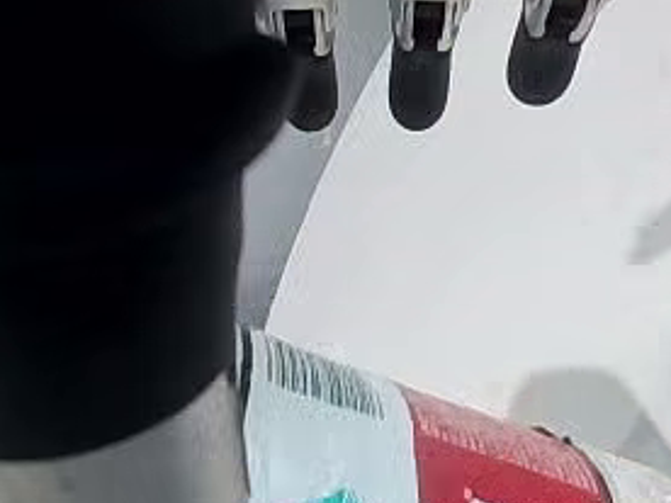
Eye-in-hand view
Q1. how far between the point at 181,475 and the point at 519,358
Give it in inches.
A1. ~9in

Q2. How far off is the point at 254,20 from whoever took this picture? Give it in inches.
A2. ~2in

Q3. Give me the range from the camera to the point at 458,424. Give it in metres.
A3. ~0.14m

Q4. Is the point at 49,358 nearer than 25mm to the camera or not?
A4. No

